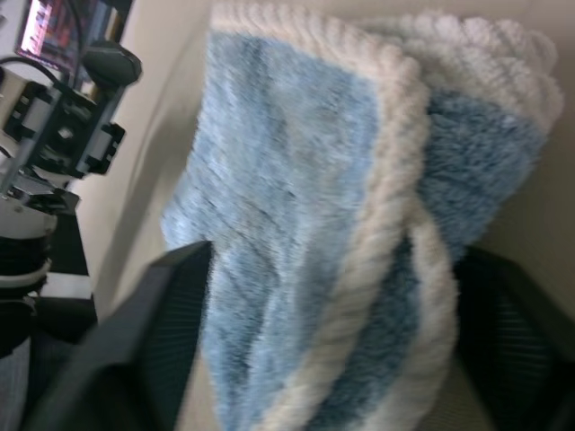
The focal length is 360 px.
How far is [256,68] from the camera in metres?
0.114

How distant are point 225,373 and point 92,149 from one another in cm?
19.1

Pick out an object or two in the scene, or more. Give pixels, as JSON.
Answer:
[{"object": "towel", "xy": [358, 180]}]

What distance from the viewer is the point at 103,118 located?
237mm

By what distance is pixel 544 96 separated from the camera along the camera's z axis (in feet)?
0.222

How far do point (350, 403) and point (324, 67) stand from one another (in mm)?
78

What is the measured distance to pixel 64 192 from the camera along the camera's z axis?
246 millimetres

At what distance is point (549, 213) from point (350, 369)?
0.057m

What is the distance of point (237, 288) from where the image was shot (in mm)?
114

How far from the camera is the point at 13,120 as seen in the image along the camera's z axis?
0.724 feet

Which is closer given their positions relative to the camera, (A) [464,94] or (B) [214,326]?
(A) [464,94]

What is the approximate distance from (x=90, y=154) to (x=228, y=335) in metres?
0.185

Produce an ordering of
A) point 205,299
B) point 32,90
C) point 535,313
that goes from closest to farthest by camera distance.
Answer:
1. point 535,313
2. point 205,299
3. point 32,90

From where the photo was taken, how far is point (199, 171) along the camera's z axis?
0.165m

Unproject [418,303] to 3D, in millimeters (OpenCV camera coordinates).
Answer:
(26, 17, 68)

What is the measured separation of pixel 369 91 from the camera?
75mm

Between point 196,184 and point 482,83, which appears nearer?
point 482,83

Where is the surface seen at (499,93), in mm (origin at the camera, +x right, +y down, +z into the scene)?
(41, -23, 67)
